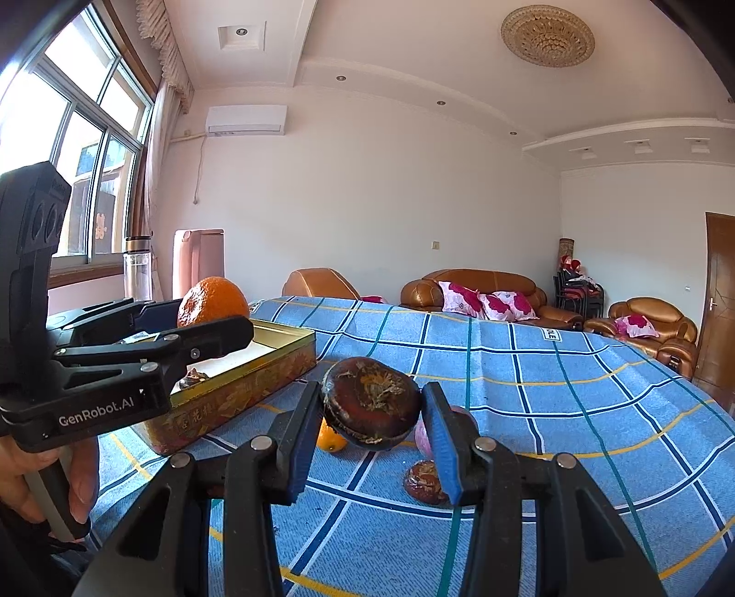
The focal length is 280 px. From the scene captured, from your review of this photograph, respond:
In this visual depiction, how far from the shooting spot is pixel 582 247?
334.4cm

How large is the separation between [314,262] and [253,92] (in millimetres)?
1963

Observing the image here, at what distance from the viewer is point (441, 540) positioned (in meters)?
0.129

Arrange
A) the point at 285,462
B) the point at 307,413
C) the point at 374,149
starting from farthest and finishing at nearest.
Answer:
the point at 374,149 > the point at 307,413 > the point at 285,462

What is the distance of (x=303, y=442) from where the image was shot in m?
0.080

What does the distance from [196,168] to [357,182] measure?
1632mm

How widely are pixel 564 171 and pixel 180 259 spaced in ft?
17.057

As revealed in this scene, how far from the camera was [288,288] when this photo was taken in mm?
1908

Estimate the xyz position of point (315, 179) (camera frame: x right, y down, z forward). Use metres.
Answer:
(-0.536, -1.318, 2.465)

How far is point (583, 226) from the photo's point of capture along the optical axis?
3.275m

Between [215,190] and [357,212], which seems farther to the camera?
[357,212]

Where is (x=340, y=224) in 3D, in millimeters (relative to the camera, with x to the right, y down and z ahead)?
(-300, -898, 2648)

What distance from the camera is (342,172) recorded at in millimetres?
2530

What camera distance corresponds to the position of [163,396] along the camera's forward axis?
0.078 m

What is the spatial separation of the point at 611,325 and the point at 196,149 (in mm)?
4670

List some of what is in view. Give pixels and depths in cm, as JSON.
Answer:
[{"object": "tin", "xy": [257, 386], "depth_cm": 29.4}, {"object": "table", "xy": [574, 413], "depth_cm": 25.6}, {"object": "dark brown round fruit", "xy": [371, 403], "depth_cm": 10.1}]

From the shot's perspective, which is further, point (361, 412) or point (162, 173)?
point (162, 173)

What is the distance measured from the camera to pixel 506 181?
124.52 inches
